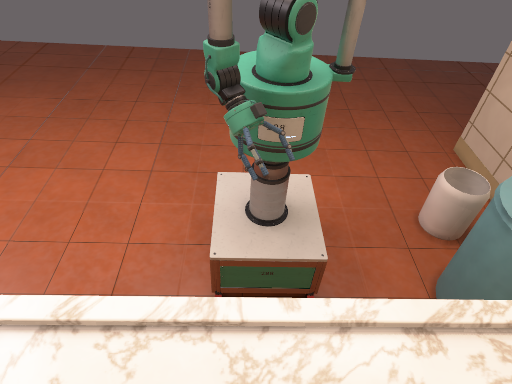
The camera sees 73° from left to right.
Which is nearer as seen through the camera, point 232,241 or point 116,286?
point 232,241

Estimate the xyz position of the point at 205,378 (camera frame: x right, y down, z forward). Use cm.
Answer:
(-8.2, 30.1, 56.2)

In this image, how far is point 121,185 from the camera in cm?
214.0

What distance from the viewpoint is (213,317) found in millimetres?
618

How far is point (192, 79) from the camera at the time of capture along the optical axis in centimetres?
326.0

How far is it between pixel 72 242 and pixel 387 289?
5.276 feet

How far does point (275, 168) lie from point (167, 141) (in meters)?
1.39

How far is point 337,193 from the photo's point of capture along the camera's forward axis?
2.19 metres

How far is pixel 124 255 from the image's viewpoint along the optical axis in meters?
1.76

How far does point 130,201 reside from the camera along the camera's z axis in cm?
204.3

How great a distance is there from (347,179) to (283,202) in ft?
3.09

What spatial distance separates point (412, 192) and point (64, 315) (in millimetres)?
2119

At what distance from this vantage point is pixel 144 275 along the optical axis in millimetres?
1680

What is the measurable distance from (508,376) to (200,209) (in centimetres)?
163.3

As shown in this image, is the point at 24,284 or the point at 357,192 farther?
the point at 357,192

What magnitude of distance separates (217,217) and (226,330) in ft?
3.10

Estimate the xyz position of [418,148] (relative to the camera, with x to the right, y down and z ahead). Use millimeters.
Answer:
(1218, -326, 2610)

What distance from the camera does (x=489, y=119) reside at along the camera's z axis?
2.25 m

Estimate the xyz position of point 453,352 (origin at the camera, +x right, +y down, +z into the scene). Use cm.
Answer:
(34.9, 28.3, 61.4)

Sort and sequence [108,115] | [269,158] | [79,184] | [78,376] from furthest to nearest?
[108,115]
[79,184]
[269,158]
[78,376]

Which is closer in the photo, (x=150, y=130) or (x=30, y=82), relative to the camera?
(x=150, y=130)

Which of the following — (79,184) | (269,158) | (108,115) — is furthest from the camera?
(108,115)

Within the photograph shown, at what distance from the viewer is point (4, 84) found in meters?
3.00
